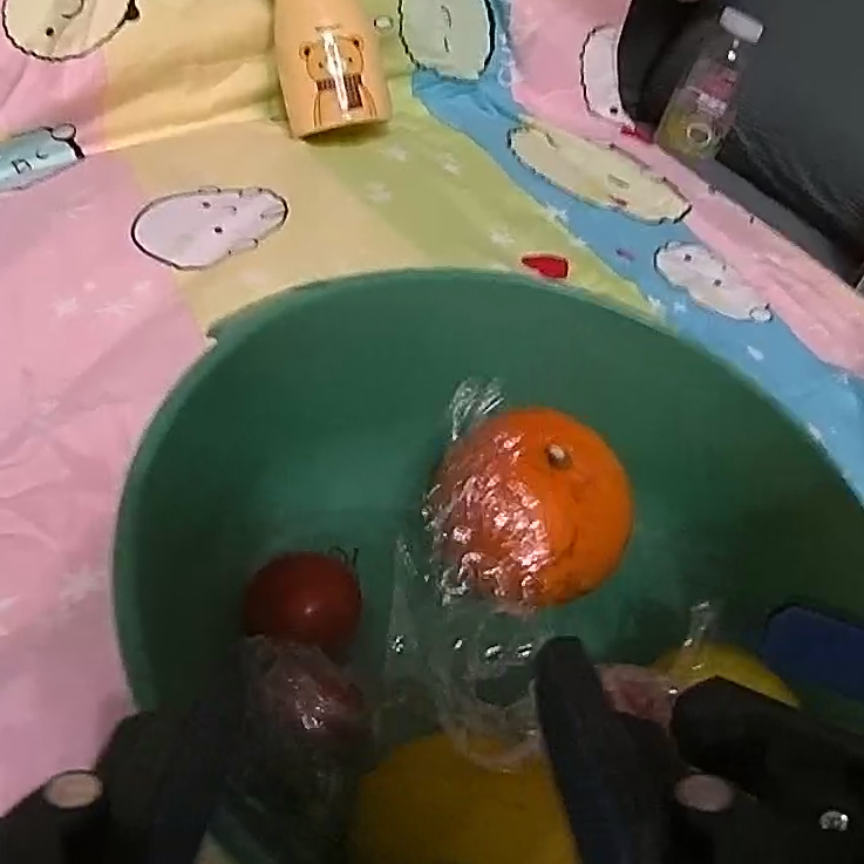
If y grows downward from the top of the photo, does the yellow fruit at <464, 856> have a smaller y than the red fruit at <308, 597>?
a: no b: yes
a
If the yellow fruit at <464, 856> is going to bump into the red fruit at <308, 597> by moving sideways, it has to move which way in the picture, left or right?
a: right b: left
b
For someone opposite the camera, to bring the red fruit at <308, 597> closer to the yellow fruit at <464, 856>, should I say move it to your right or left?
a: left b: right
a
